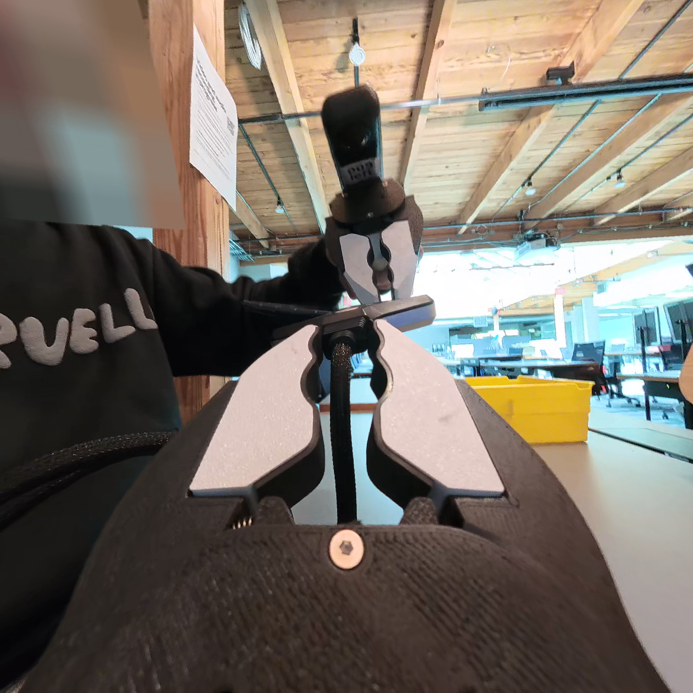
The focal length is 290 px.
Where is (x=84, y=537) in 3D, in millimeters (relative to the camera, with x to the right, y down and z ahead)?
(-208, 151, 230)

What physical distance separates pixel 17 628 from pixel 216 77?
1412mm

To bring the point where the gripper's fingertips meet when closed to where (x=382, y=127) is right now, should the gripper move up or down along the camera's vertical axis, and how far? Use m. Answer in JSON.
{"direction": "up", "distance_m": 2.401}

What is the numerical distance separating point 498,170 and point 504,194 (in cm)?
101.1

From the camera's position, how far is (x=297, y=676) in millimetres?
38

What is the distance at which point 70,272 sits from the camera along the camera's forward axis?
279 mm

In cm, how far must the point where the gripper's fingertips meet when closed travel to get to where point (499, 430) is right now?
8.4

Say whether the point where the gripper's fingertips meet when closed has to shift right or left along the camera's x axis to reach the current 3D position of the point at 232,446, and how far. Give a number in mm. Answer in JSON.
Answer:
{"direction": "left", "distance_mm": 29}

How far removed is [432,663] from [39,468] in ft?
0.40

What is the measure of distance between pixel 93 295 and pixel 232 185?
98.7cm

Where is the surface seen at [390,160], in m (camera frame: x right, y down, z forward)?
(0.564, -2.395, 3.742)

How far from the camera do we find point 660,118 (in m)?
2.98

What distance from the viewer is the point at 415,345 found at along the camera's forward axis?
0.363 feet

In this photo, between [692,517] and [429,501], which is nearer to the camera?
[429,501]

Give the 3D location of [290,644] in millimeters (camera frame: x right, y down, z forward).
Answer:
(-8, 41, 40)

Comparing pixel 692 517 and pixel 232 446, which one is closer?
pixel 232 446

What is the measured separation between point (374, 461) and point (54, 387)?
0.985 feet

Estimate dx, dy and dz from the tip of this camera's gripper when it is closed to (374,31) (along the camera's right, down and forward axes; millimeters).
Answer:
(220, -2470, 2144)

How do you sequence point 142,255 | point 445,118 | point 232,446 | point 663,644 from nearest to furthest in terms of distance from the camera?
1. point 232,446
2. point 663,644
3. point 142,255
4. point 445,118

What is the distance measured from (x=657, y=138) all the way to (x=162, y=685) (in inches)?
231.84

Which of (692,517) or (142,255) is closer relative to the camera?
(692,517)

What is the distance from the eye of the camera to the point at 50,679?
4.0cm

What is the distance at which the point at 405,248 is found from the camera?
25.2 centimetres

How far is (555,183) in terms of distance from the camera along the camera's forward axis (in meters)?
4.44

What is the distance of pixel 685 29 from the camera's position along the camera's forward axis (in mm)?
2367

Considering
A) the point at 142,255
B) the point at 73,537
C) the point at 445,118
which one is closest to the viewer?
the point at 73,537

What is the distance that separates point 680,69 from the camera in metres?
2.70
